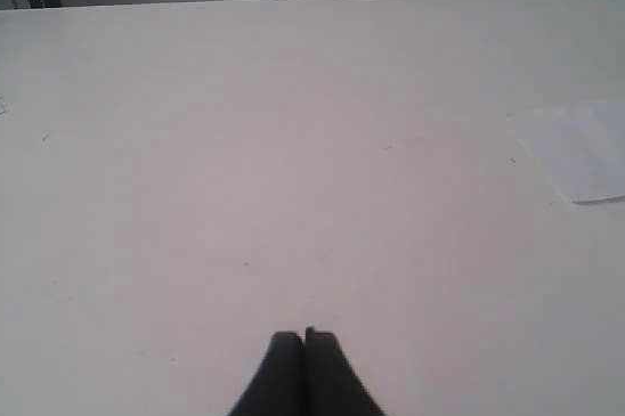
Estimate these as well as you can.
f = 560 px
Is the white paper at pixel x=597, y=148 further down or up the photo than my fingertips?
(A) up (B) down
(A) up
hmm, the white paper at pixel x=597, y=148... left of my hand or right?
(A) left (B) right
(B) right
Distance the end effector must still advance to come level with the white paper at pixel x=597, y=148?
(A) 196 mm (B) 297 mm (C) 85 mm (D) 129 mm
(B) 297 mm
